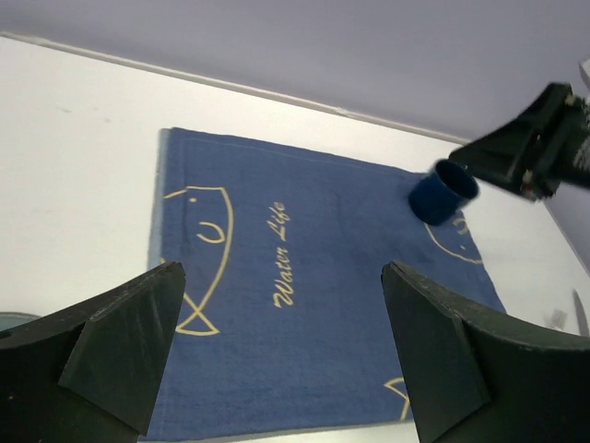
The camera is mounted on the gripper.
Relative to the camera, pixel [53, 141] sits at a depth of 463 millimeters.
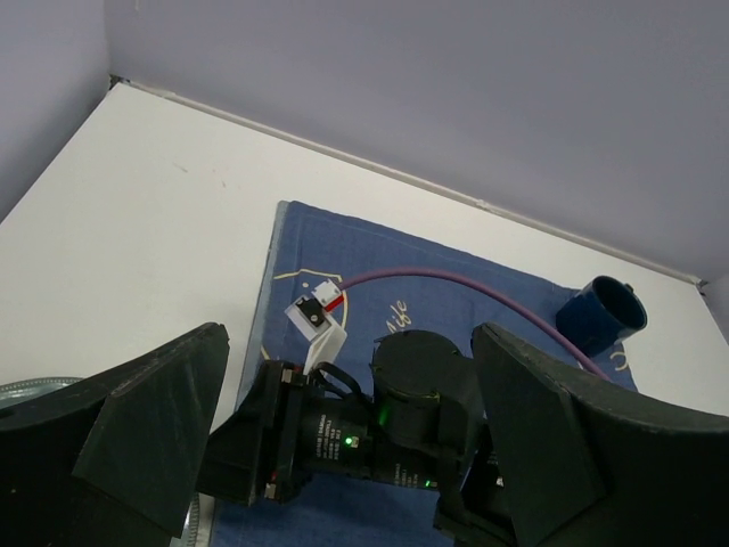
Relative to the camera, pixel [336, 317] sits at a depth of 500 millimeters.
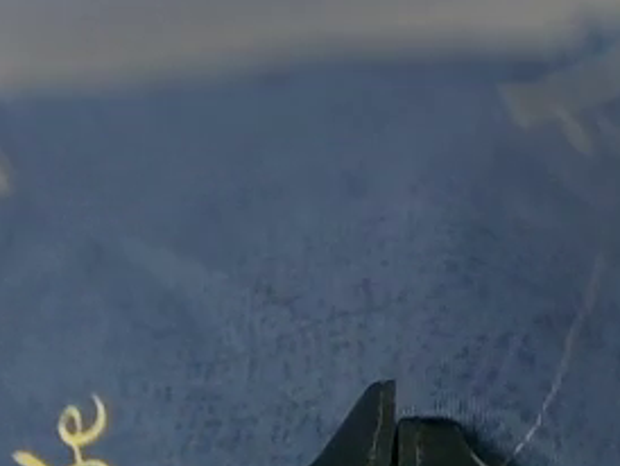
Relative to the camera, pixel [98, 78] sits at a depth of 656 millimeters.
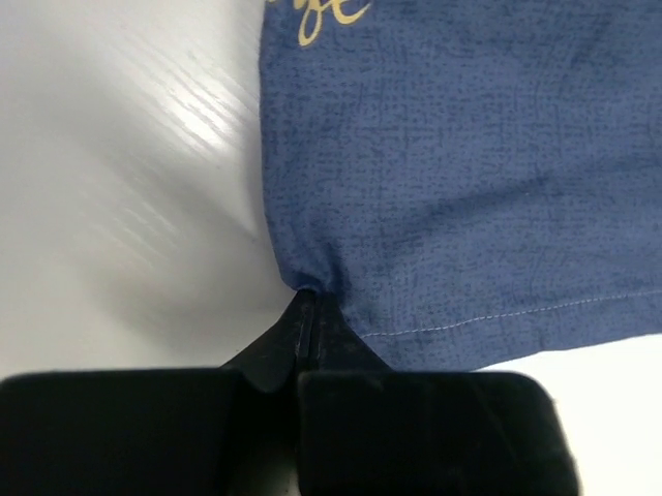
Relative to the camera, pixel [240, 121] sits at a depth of 135 millimeters.
